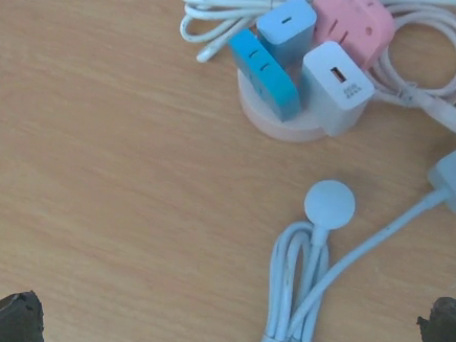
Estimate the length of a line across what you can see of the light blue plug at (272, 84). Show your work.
True size ≈ 7.2 cm
Edges: (235, 35), (296, 115)
Size in pixels = √((296 - 235)² + (115 - 35)²) = 101 px
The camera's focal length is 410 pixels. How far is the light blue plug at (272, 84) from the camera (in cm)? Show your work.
Distance from the camera = focal length · true size / size in pixels = 410 · 7.2 / 101 = 29.2 cm
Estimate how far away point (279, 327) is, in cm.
28.4
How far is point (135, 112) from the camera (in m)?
0.364
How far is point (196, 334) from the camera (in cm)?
30.9
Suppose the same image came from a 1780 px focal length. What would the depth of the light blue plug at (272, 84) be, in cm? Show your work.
Distance from the camera = focal length · true size / size in pixels = 1780 · 7.2 / 101 = 126.9 cm
